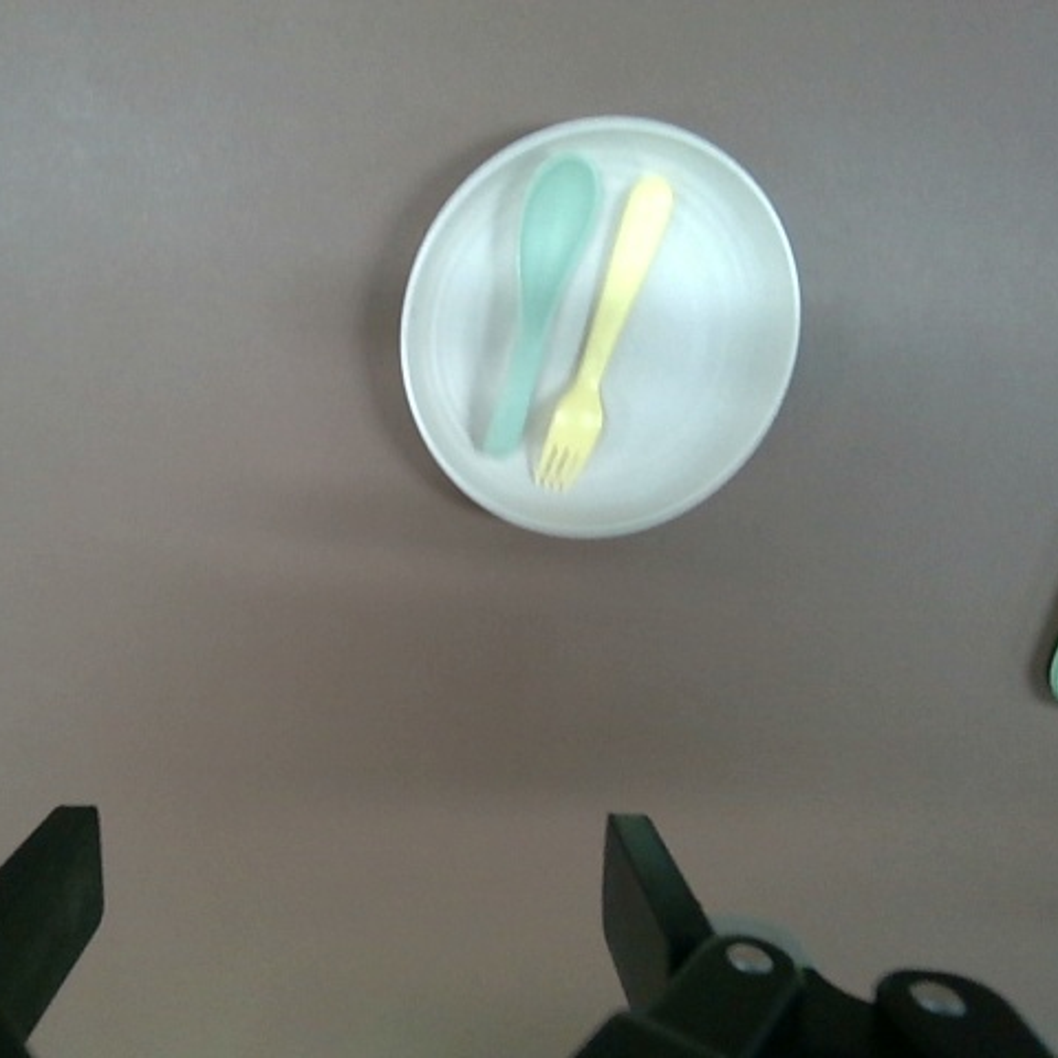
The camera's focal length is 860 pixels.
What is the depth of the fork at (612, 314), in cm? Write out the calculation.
Real span ≈ 16.1 cm
Edges: (555, 487), (659, 178)
Apparent span = √((659 - 555)² + (487 - 178)²) = 326 px
Distance from the camera = focal length · real span / apparent span = 860 · 16.1 / 326 = 42.5 cm
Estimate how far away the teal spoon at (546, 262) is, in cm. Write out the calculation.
Real span ≈ 14.6 cm
Edges: (498, 454), (573, 157)
Apparent span = √((573 - 498)² + (454 - 157)²) = 306 px
Distance from the camera = focal length · real span / apparent span = 860 · 14.6 / 306 = 41.0 cm
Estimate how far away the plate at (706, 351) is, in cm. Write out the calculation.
Real span ≈ 20.4 cm
Edges: (600, 117), (600, 536)
Apparent span = 536 - 117 = 419 px
Distance from the camera = focal length · real span / apparent span = 860 · 20.4 / 419 = 41.9 cm
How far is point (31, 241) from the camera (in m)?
0.400
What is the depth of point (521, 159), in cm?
40.6
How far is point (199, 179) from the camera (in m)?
0.400
